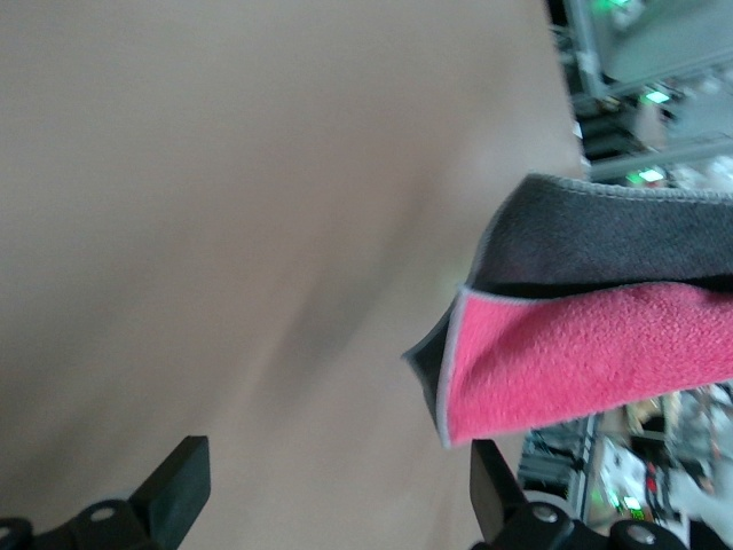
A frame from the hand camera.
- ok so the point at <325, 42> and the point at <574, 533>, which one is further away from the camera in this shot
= point at <325, 42>
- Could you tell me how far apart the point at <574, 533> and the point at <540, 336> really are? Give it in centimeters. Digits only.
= 14.3
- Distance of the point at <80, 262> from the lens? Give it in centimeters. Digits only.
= 29.5
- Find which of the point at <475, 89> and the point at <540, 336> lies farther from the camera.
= point at <475, 89>
